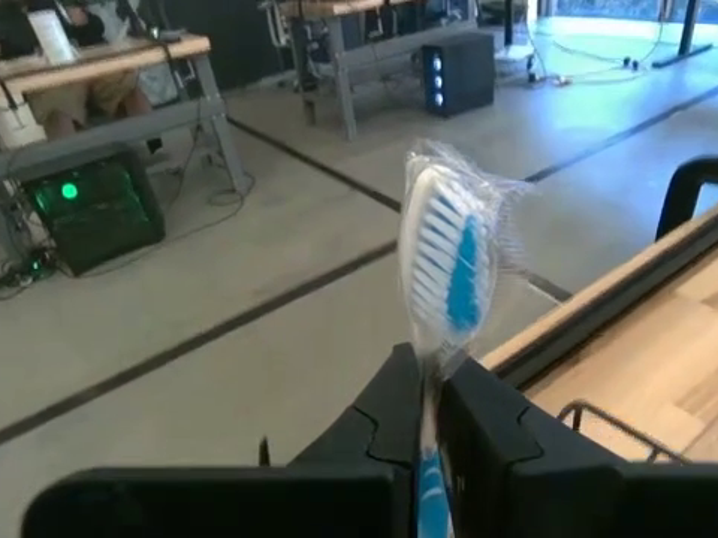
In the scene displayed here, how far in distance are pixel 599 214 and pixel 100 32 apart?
283.2 cm

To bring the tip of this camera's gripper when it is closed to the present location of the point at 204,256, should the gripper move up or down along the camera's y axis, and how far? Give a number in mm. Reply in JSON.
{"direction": "up", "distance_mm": 82}

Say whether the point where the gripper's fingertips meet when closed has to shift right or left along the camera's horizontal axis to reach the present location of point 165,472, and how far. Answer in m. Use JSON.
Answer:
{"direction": "left", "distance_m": 0.030}

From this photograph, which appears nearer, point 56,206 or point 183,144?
point 56,206

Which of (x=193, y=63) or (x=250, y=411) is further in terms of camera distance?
(x=193, y=63)

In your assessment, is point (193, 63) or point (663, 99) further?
point (663, 99)

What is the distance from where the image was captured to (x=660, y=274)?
41.1 cm

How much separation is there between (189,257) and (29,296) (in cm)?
77.9

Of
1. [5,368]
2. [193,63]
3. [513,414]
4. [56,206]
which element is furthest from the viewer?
[193,63]

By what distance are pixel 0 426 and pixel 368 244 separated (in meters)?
1.54

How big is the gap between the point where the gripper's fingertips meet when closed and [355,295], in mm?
1858

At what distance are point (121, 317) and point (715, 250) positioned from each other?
2.18 meters

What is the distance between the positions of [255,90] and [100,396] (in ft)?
12.63

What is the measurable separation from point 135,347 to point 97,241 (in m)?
0.84

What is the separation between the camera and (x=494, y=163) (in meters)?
2.74

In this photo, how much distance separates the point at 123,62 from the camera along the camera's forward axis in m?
2.39

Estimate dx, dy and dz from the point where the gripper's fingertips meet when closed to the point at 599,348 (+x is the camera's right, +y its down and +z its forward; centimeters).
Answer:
(17.2, 4.2, 25.8)

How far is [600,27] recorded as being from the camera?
4445 millimetres

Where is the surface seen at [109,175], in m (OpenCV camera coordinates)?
(-1.214, -0.457, 2.428)

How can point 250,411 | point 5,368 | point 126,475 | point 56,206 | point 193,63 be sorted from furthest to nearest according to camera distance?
point 193,63 → point 56,206 → point 5,368 → point 250,411 → point 126,475

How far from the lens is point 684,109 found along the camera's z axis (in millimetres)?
2905

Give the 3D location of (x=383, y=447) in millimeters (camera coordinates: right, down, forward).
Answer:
(3, 23, 61)

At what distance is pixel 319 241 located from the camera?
237.2 cm

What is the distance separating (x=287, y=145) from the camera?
11.699ft

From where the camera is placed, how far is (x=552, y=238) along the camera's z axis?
2.02 meters

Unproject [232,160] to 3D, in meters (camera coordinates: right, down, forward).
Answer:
(-0.741, -0.640, 2.907)

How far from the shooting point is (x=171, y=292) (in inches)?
87.81
